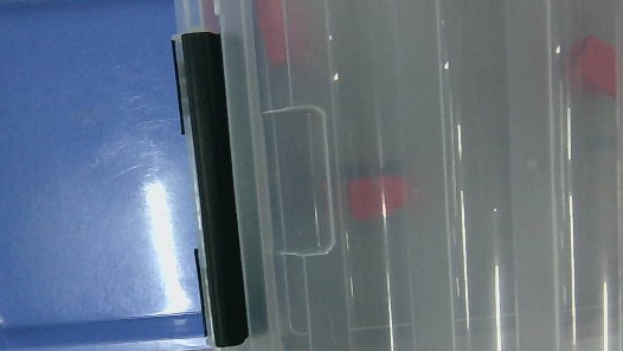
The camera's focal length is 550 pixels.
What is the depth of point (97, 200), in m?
0.479
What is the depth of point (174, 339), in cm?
47.1
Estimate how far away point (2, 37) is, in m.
0.463
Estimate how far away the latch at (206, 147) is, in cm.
30.6
